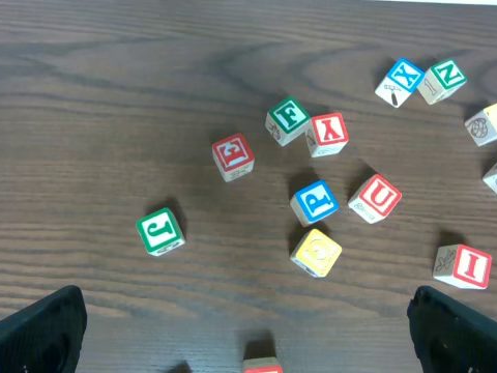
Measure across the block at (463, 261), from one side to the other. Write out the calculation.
True size ≈ 3.5 cm
Edge pixels: (458, 286), (467, 247)
Apparent size = √((467 − 458)² + (286 − 247)²) = 40 px
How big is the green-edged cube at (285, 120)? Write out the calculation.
True size ≈ 3.9 cm
Edge pixels: (270, 133), (302, 108)
Apparent size = √((302 − 270)² + (133 − 108)²) = 41 px
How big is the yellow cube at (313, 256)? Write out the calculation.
True size ≈ 3.4 cm
Edge pixels: (304, 270), (328, 237)
Apparent size = √((328 − 304)² + (270 − 237)²) = 41 px
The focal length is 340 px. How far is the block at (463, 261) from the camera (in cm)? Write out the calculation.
Depth = focal length × true size ÷ apparent size = 340 × 3.5 ÷ 40 = 29.8 cm
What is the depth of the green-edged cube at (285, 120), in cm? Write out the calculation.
Depth = focal length × true size ÷ apparent size = 340 × 3.9 ÷ 41 = 32.3 cm
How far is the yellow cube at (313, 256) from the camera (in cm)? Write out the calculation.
Depth = focal length × true size ÷ apparent size = 340 × 3.4 ÷ 41 = 28.2 cm
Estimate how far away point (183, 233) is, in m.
0.31
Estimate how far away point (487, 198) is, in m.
0.33
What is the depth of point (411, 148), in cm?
34.6
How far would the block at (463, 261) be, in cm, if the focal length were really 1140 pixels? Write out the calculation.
Depth = focal length × true size ÷ apparent size = 1140 × 3.5 ÷ 40 = 99.8 cm
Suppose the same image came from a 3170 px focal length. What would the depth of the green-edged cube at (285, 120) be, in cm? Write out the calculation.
Depth = focal length × true size ÷ apparent size = 3170 × 3.9 ÷ 41 = 301.5 cm
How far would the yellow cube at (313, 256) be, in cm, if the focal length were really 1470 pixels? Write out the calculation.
Depth = focal length × true size ÷ apparent size = 1470 × 3.4 ÷ 41 = 121.9 cm
